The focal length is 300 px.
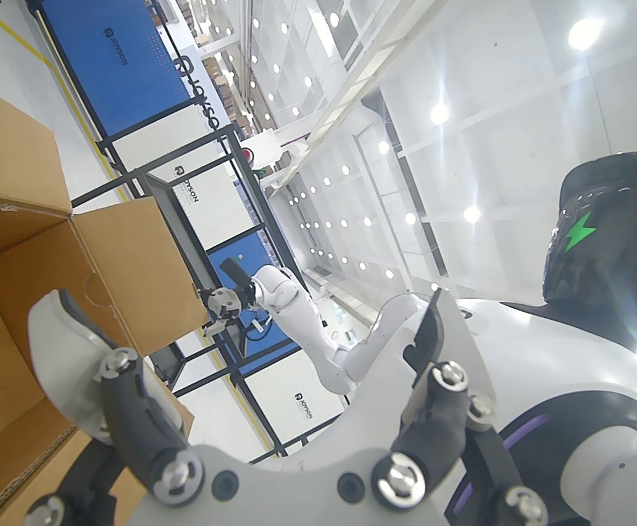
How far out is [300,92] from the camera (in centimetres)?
675.6

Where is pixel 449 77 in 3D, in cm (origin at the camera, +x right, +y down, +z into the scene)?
(199.9, -284.3, 471.8)

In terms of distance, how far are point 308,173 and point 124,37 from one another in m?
5.096

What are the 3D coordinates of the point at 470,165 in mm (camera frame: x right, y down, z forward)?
(2419, -1554, 4963)

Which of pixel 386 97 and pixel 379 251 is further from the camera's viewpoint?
pixel 379 251

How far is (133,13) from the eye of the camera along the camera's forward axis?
2.535 meters

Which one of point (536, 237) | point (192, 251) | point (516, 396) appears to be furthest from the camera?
point (536, 237)

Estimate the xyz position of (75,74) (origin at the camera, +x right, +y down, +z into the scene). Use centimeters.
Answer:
(-226.2, -178.5, 249.2)

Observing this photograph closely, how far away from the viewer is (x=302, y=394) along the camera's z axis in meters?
3.479

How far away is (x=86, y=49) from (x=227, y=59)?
4615 mm

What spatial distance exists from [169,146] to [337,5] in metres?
4.263

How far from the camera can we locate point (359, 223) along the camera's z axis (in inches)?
283.21

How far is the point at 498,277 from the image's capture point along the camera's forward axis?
5.297 m

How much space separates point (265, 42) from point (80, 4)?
4755mm

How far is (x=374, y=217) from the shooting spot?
677.4 cm

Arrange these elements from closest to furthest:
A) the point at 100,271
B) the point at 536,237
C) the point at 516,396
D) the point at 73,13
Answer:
the point at 516,396, the point at 100,271, the point at 73,13, the point at 536,237

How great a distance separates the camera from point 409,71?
16.913 ft

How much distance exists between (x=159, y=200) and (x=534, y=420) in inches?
45.52

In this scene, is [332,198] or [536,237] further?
[332,198]

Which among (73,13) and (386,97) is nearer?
(73,13)

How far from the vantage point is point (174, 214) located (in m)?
1.189

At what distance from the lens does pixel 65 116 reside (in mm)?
2146

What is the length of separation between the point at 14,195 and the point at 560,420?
1.974 feet
